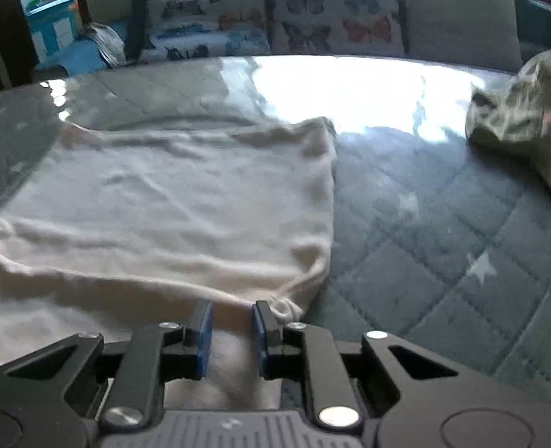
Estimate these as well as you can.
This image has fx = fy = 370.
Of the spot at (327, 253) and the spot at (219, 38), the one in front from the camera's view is the spot at (327, 253).
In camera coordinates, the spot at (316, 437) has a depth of 5.1 cm.
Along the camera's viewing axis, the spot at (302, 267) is 21.1 cm out.
